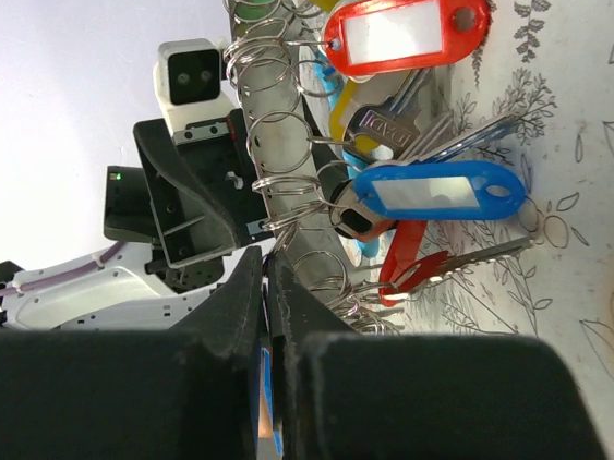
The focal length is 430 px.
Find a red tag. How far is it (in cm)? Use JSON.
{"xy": [425, 26], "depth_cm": 12.2}
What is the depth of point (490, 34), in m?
0.113
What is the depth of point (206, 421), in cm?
4.2
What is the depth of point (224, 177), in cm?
31.2
